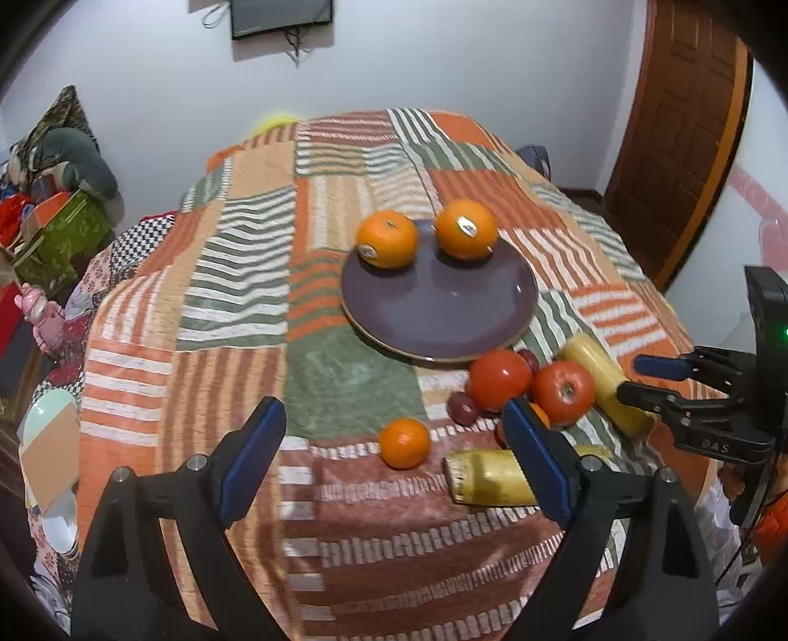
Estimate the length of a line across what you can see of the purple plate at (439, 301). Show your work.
Physical size: about 18.5 cm
Edge pixels: (341, 277), (532, 312)
Size in the image = sqrt((532 - 341)^2 + (312 - 277)^2) = 194 px
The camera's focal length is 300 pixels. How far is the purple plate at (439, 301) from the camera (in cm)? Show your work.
Distance = focal length * physical size / size in the image = 300 * 18.5 / 194 = 28.6 cm
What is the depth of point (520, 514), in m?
0.154
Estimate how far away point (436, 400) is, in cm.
22.2
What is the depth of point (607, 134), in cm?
141.9
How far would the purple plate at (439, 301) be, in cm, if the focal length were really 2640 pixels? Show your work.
Distance = focal length * physical size / size in the image = 2640 * 18.5 / 194 = 251.8 cm
